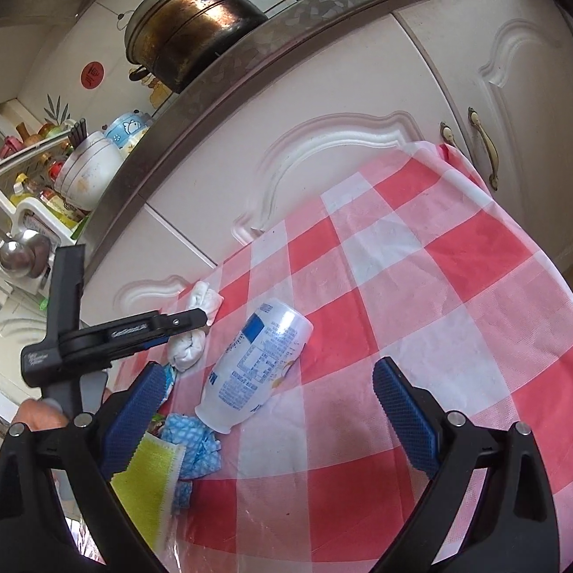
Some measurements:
The white plastic bottle — how wide is it in reality? Round it. Answer: 0.04 metres
